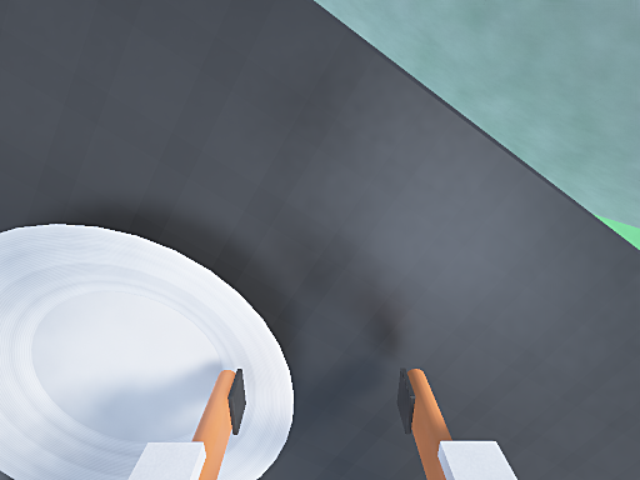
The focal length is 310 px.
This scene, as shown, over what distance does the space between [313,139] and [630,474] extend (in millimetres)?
288

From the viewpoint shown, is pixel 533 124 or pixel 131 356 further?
pixel 533 124

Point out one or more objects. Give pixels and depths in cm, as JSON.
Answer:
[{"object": "plate", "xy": [124, 356], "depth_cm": 16.0}]

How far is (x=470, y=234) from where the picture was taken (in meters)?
0.142

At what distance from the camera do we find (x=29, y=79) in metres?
0.120

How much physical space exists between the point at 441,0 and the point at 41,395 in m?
0.534

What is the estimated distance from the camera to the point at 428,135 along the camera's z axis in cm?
12.7

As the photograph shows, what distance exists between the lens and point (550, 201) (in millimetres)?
137

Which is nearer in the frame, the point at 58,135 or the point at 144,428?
the point at 58,135

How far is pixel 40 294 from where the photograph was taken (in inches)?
5.64

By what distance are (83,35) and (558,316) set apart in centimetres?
24.4

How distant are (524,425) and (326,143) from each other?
0.199 m

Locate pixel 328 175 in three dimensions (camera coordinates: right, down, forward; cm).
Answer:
(0.4, -2.8, 13.2)

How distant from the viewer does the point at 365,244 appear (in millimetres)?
143

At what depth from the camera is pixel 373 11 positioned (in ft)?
1.725

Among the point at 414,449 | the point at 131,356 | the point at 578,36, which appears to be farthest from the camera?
the point at 578,36

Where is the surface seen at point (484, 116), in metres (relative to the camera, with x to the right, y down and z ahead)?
(0.349, -0.261, 0.651)

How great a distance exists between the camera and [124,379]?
165 millimetres
